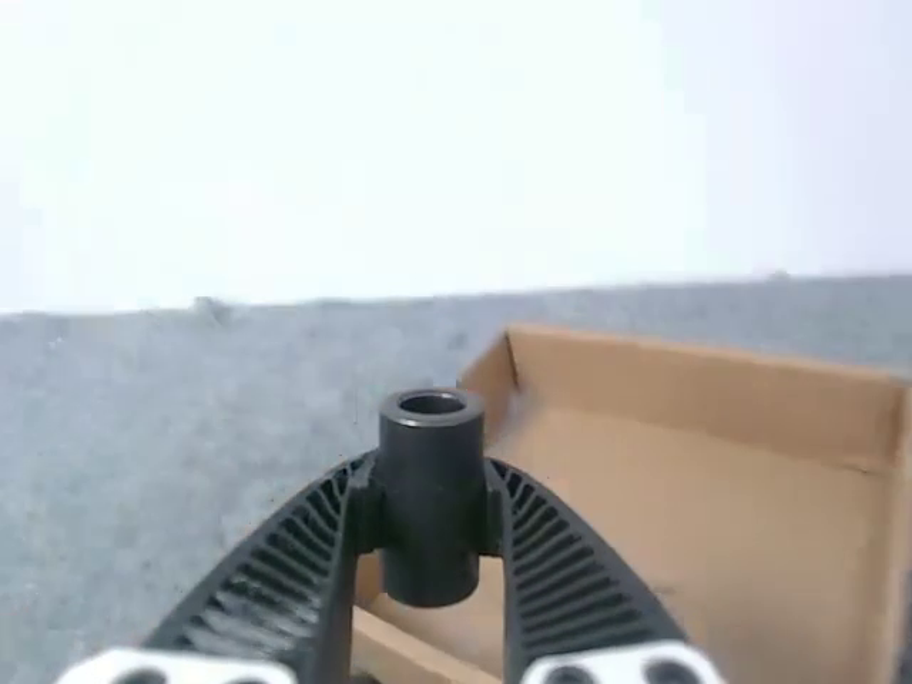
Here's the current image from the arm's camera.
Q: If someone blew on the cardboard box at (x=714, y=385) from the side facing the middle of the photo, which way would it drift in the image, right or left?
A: right
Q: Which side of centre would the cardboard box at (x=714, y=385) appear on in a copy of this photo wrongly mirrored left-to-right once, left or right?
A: left
